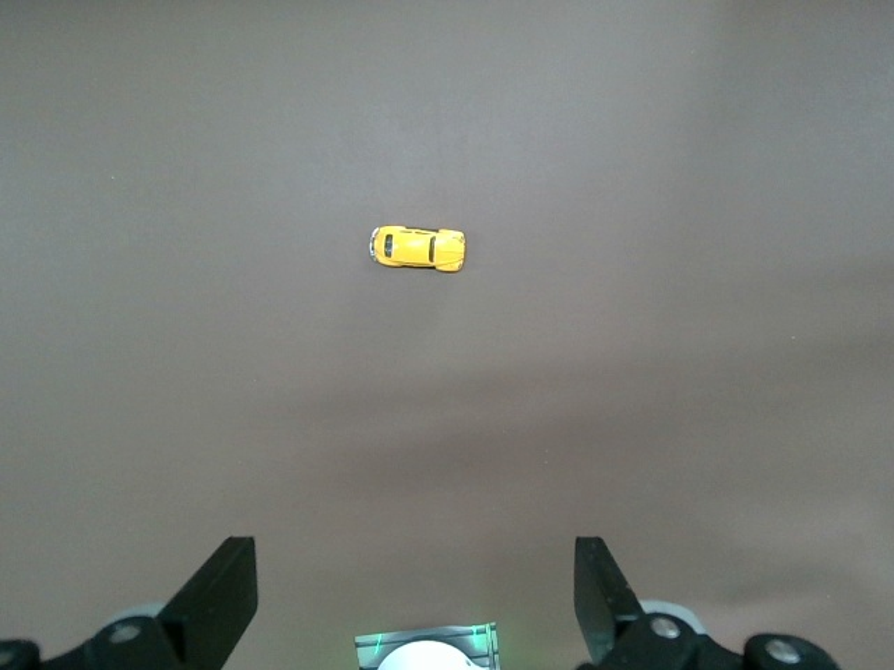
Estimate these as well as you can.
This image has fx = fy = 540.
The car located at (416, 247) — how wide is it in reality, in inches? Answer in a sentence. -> Edge to edge, the car located at (416, 247) spans 1.7 in.
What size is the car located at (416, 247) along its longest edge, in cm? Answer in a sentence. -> Lengthwise, the car located at (416, 247) comes in at around 11.0 cm.
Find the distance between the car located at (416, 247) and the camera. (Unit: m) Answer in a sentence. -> The car located at (416, 247) is at a depth of 0.623 m.
